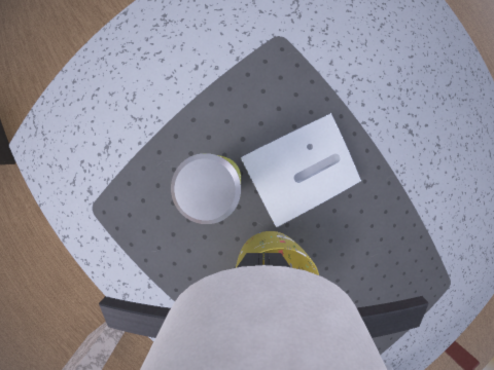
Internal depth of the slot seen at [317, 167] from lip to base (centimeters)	1.6
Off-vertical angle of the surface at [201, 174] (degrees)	90
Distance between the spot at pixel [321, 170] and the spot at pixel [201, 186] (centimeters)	18.0
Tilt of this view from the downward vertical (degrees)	6
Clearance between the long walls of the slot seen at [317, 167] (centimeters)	1.2
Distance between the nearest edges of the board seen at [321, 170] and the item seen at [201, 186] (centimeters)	0.8
